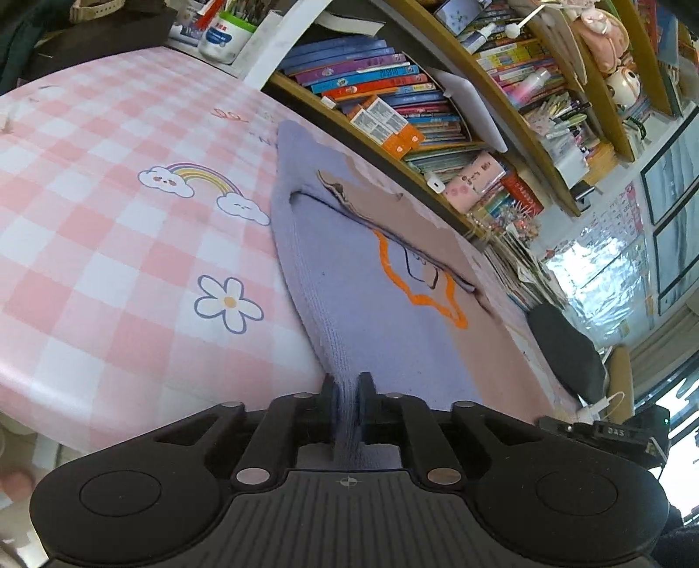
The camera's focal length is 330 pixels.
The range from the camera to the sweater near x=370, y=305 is 0.240 metres.
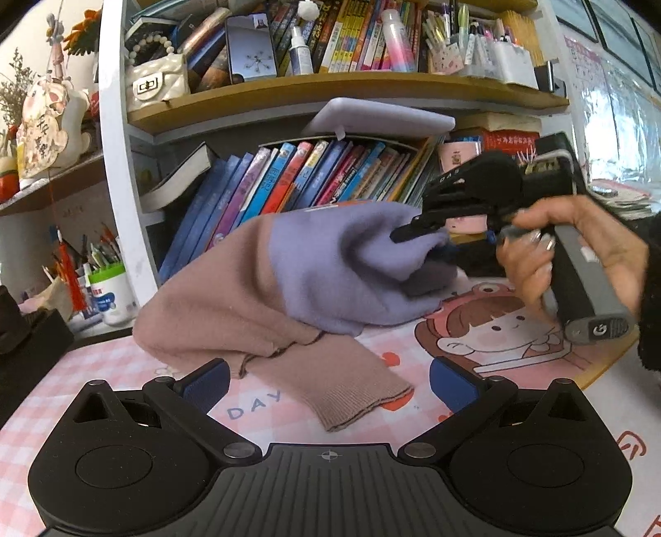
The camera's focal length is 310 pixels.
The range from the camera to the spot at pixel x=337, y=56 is 0.448 metres.
